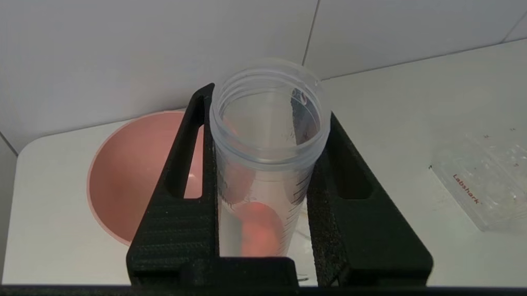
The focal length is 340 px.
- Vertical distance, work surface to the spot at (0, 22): 7 inches.
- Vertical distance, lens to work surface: 14 inches.
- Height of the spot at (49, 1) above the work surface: 7 inches.
